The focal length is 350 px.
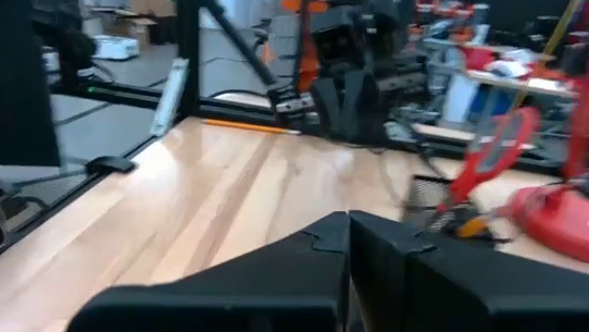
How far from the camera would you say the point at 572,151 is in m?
0.403

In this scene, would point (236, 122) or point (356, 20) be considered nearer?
point (356, 20)

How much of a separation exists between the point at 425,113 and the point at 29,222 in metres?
2.081

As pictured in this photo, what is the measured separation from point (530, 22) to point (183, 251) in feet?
15.337

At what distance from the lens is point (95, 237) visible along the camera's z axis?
0.367m

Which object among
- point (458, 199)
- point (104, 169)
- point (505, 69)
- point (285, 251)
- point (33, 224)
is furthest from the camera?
point (505, 69)

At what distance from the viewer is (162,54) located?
4278 mm

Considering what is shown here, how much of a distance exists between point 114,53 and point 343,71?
401.4 centimetres

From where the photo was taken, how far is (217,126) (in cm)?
66.4

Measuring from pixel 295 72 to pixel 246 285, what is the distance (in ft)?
8.675

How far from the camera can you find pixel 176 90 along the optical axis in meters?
0.632

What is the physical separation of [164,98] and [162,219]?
29.2cm

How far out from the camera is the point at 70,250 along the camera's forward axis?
13.73 inches

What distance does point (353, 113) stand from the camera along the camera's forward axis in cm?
36.2

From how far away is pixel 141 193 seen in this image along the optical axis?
0.446 metres

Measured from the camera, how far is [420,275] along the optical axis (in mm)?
61

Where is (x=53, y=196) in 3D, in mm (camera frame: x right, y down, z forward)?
(-276, 35, 416)

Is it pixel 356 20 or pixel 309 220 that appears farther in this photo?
pixel 309 220

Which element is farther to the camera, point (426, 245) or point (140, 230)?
point (140, 230)

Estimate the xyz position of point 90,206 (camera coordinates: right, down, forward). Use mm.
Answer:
(-233, 46, 414)

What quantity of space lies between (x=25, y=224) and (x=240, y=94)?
1.741 feet

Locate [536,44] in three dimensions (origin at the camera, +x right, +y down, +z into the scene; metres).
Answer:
(2.649, -1.334, 3.674)

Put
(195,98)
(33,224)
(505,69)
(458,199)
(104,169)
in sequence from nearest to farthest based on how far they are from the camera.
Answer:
(458,199)
(33,224)
(104,169)
(195,98)
(505,69)
